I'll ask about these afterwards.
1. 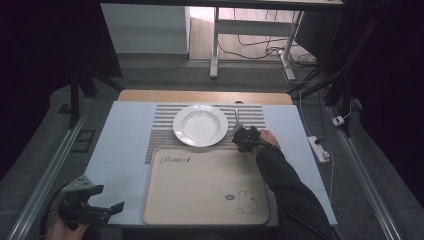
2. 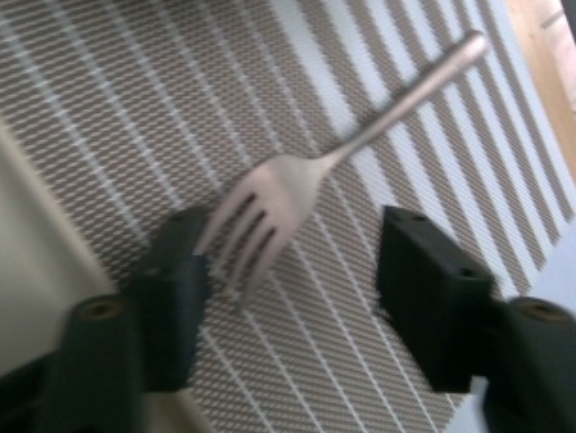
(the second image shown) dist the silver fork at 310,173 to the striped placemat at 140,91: 57 millimeters
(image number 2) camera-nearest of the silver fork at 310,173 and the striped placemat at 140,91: the striped placemat
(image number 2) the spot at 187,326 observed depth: 71 millimeters
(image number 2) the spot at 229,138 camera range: 115 millimeters
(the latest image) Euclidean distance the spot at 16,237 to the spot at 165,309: 38 millimeters
